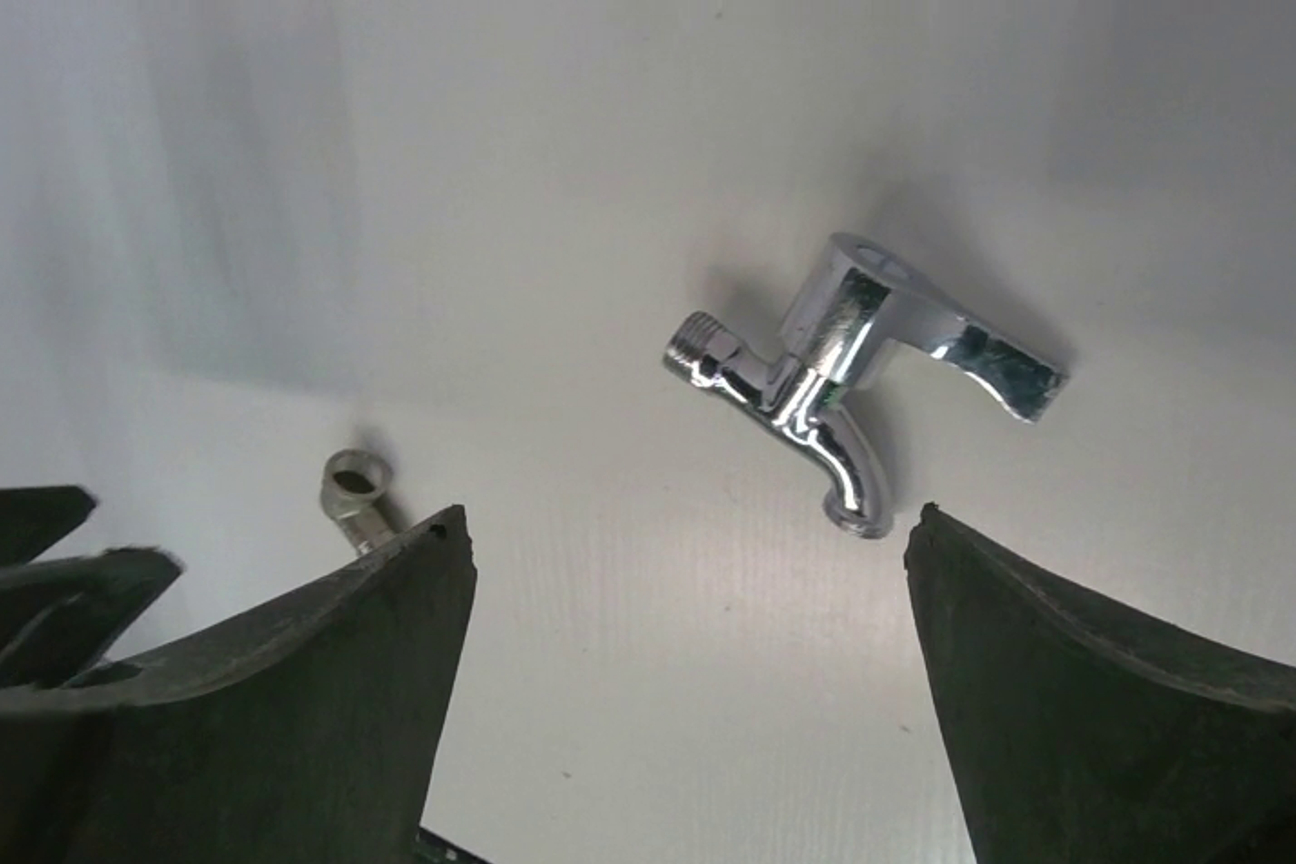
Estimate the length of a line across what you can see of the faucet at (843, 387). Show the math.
True span: about 5.4 cm
Edge pixels: (790, 445), (936, 288)
Apparent span = sqrt((936 - 790)^2 + (445 - 288)^2) = 214 px
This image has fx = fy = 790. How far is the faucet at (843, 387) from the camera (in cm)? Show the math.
Depth = focal length * true span / apparent span = 790 * 5.4 / 214 = 19.9 cm
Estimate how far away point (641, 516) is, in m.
0.266
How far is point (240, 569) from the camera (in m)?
0.422
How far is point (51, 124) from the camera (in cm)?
41.6
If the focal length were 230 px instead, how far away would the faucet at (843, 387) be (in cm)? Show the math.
Depth = focal length * true span / apparent span = 230 * 5.4 / 214 = 5.8 cm
